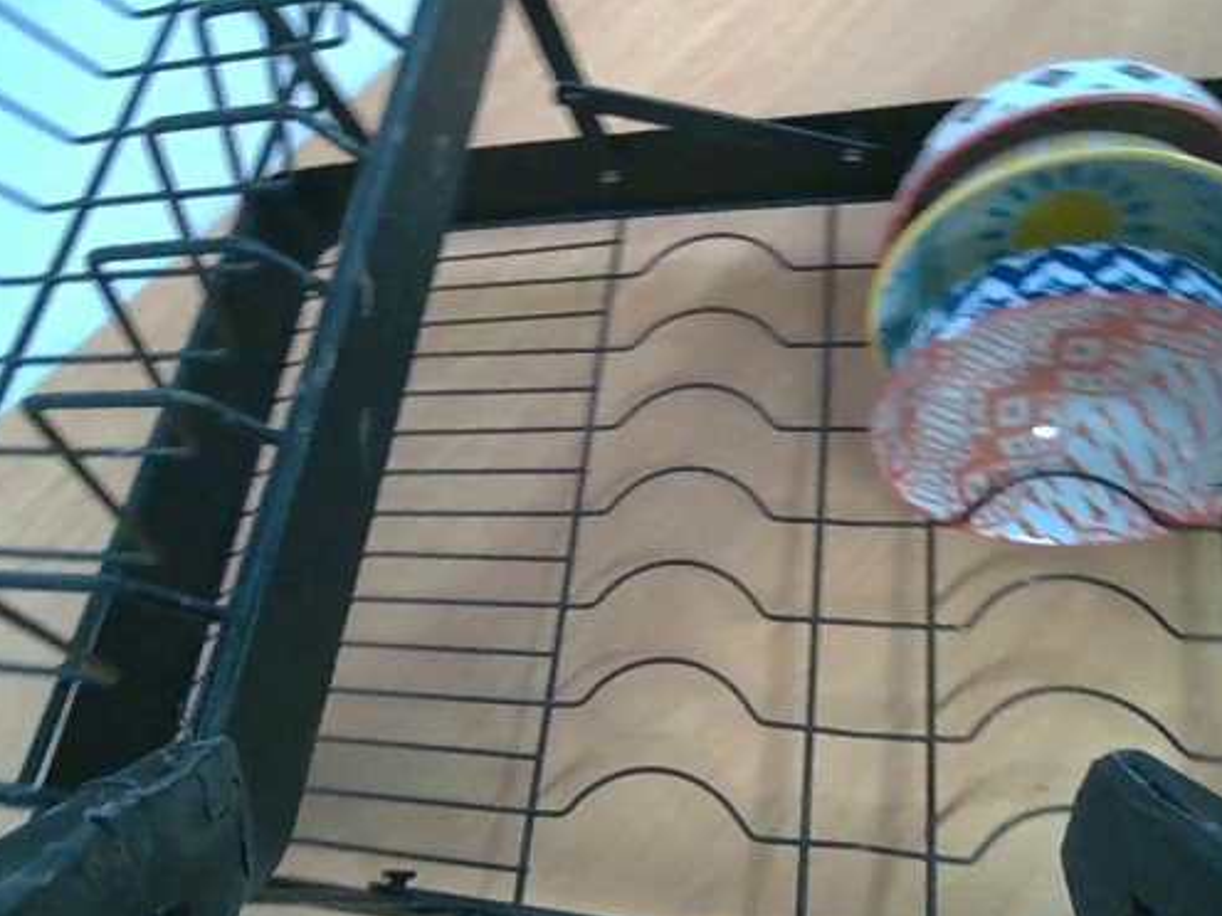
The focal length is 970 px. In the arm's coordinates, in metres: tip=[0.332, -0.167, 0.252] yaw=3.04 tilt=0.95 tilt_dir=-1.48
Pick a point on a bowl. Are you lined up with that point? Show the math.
Bowl: at (1161, 201)
Where the gripper would land if it went straight down: (849, 908)
Error right in the image ≈ 0.106 m
Error up in the image ≈ 0.172 m
Image right, in the arm's axes = (cos(yaw), sin(yaw)) = (cos(3.04), sin(3.04)) = (-0.995, 0.101)
Image up, in the arm's axes = (-sin(yaw), cos(yaw)) = (-0.101, -0.995)
Move = error right · image right + error up · image up = 0.106 · (-0.995, 0.101) + 0.172 · (-0.101, -0.995) = (-0.123, -0.160) m
Target = tip + move = (0.332, -0.167) + (-0.123, -0.160) = (0.209, -0.327) m
Distance to move = √((-0.123)² + (-0.160)²) = 0.202 m
Lined up (within 0.02 m)? 0.202 ≥ 0.02, so no
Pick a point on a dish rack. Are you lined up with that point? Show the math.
Dish rack: at (250, 620)
Where the gripper would land if it went straight down: (849, 908)
Error right in the image ≈ -0.046 m
Error up in the image ≈ 0.019 m
Image right, in the arm's axes = (cos(yaw), sin(yaw)) = (cos(3.04), sin(3.04)) = (-0.995, 0.101)
Image up, in the arm's axes = (-sin(yaw), cos(yaw)) = (-0.101, -0.995)
Move = error right · image right + error up · image up = -0.046 · (-0.995, 0.101) + 0.019 · (-0.101, -0.995) = (0.044, -0.024) m
Target = tip + move = (0.332, -0.167) + (0.044, -0.024) = (0.376, -0.191) m
Distance to move = √(0.044² + (-0.024)²) = 0.050 m
Lined up (within 0.02 m)? 0.050 ≥ 0.02, so no
